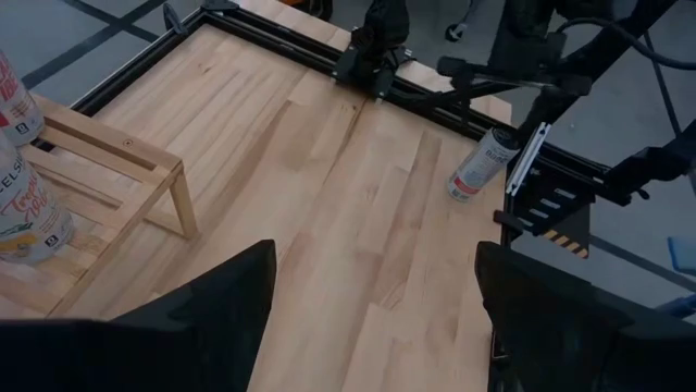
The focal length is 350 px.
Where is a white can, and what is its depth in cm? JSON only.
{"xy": [496, 150], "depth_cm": 56.4}
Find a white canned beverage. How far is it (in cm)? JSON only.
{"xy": [20, 112], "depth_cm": 31.7}
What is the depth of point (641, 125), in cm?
254.5
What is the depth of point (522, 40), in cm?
42.1
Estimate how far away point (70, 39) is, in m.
1.795
